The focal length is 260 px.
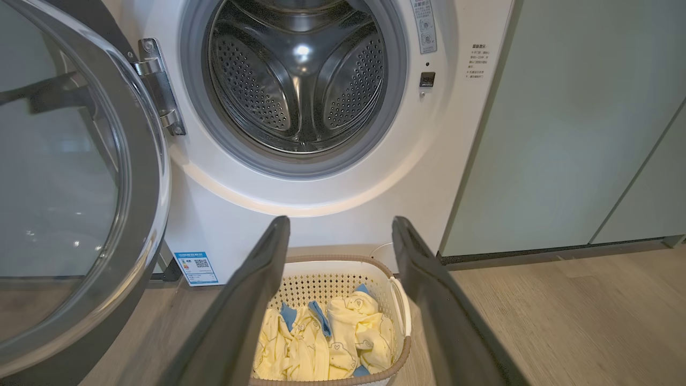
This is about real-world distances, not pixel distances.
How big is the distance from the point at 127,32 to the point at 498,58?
0.524 meters

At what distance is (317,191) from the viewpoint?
0.517 metres

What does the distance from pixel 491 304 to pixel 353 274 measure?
353 mm

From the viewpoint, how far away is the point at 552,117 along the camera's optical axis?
45.0 centimetres

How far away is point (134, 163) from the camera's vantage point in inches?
11.80

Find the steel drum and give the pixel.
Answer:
(300, 80)

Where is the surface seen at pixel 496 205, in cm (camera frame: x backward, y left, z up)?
(-55.6, -32.6, -3.7)

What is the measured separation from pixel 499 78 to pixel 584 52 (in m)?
0.142

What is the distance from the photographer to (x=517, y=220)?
1.943ft

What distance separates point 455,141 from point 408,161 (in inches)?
3.40

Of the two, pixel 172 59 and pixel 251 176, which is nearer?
pixel 172 59

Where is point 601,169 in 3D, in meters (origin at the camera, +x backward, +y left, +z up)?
(-0.533, -0.544, 0.039)

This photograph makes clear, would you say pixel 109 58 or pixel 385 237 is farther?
pixel 385 237

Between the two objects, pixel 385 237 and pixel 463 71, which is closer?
pixel 463 71

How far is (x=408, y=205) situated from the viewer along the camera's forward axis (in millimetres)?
532

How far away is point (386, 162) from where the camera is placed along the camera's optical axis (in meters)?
0.488

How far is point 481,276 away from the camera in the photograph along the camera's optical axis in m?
0.695

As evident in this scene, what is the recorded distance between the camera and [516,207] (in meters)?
0.569
